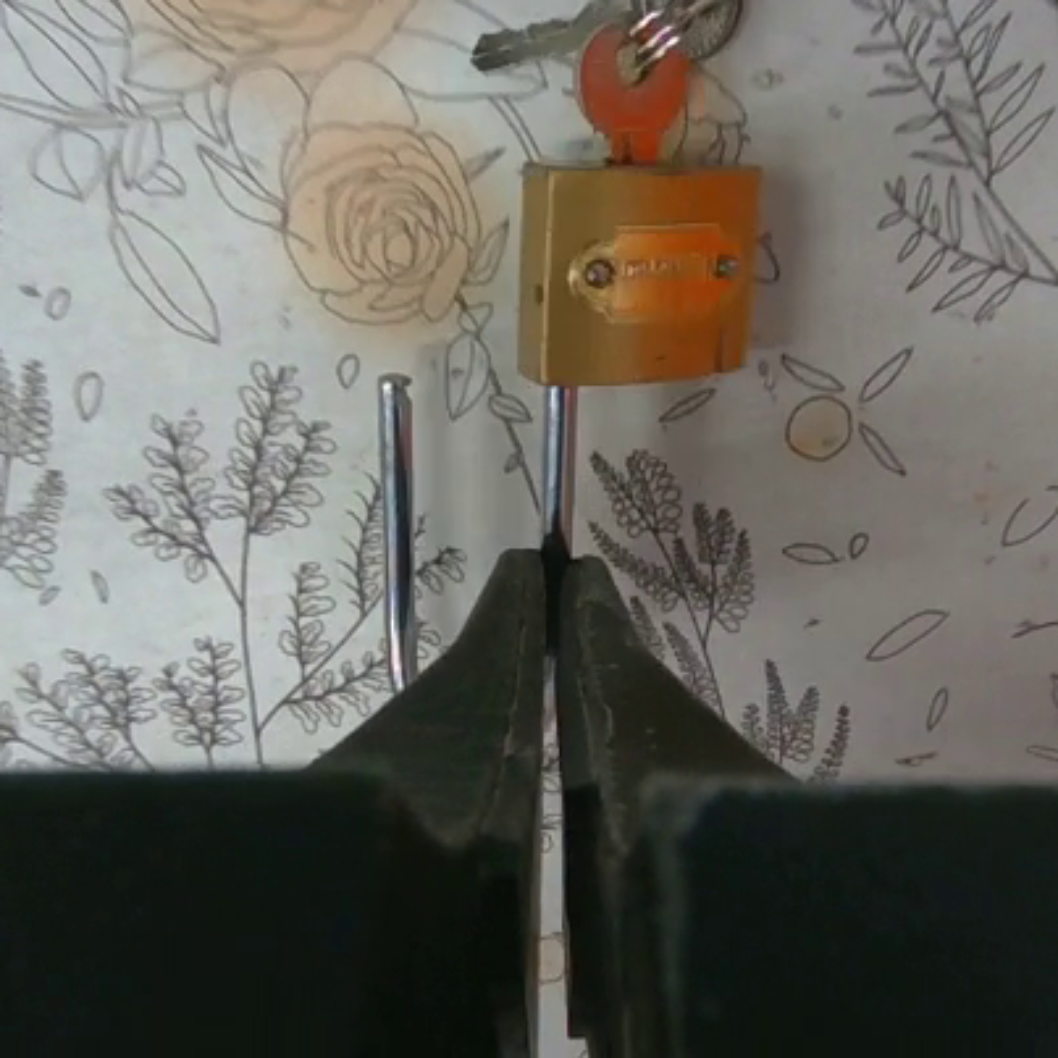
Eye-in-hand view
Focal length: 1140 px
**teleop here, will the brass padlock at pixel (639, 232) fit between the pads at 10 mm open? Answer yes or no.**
No

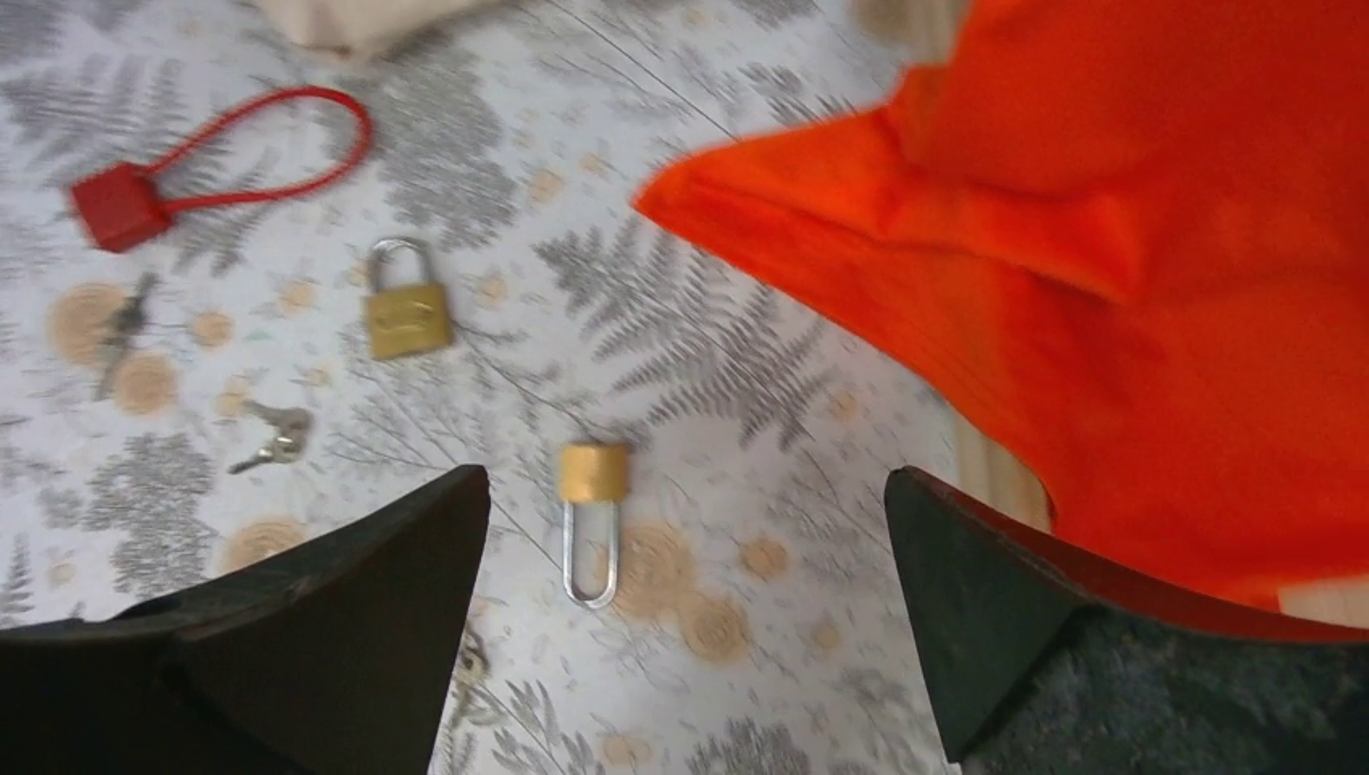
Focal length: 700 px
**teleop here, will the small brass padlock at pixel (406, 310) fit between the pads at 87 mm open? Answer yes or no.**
Yes

